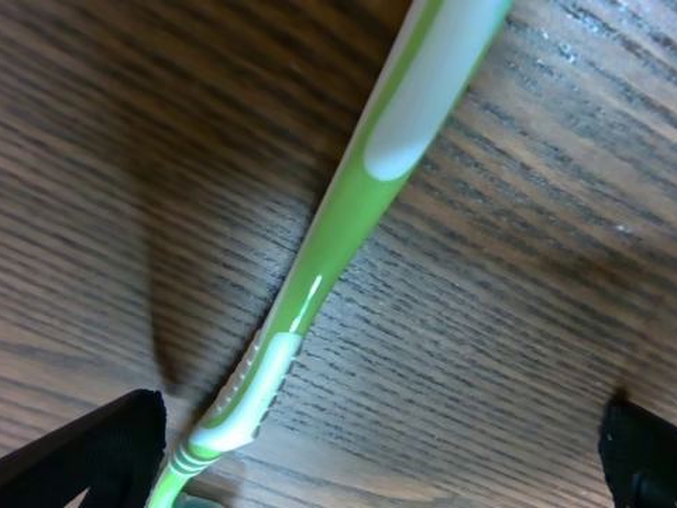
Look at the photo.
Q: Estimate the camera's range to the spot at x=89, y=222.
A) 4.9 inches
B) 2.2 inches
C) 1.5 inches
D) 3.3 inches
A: D) 3.3 inches
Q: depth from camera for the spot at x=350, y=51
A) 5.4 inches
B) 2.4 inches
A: B) 2.4 inches
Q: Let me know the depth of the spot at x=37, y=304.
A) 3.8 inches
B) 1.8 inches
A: A) 3.8 inches
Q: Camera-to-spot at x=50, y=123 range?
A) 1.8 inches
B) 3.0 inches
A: B) 3.0 inches
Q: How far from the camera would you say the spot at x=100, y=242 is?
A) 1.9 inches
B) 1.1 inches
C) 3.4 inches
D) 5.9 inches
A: C) 3.4 inches
